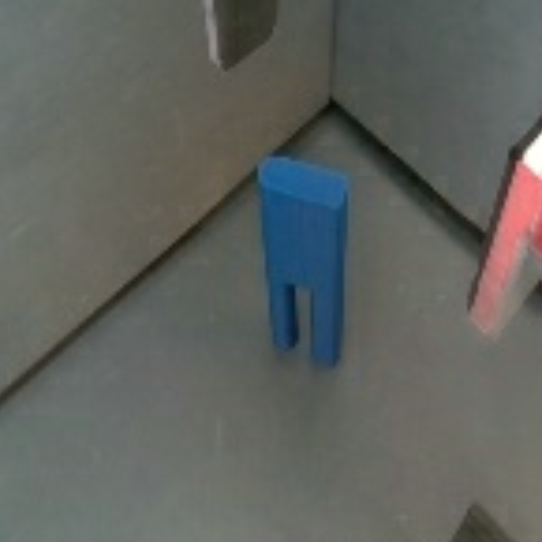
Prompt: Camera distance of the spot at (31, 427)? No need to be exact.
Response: ~13 inches

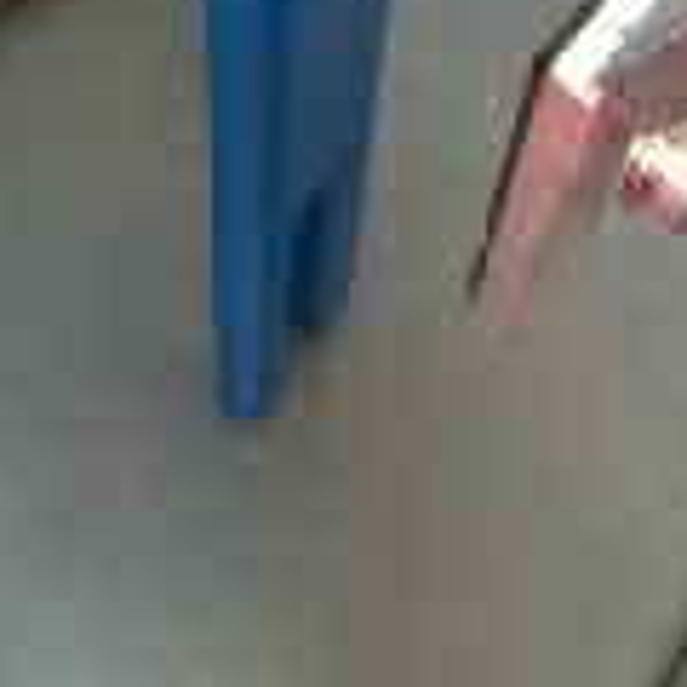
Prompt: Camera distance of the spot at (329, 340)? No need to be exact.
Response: ~8 inches

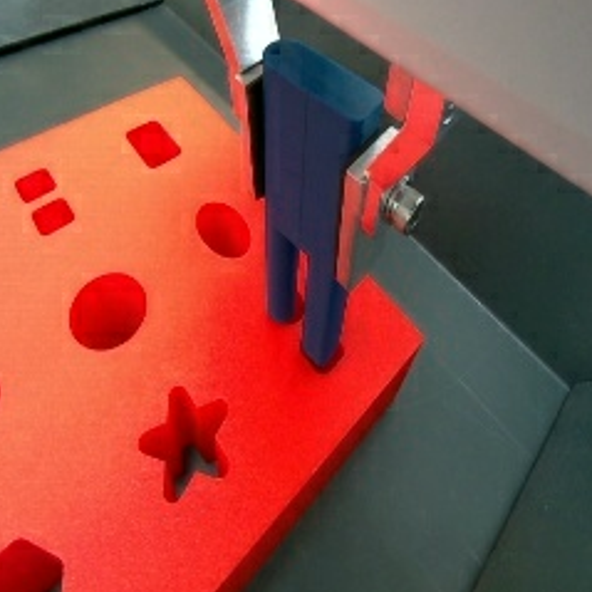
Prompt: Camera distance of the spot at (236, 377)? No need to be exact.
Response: ~7 inches

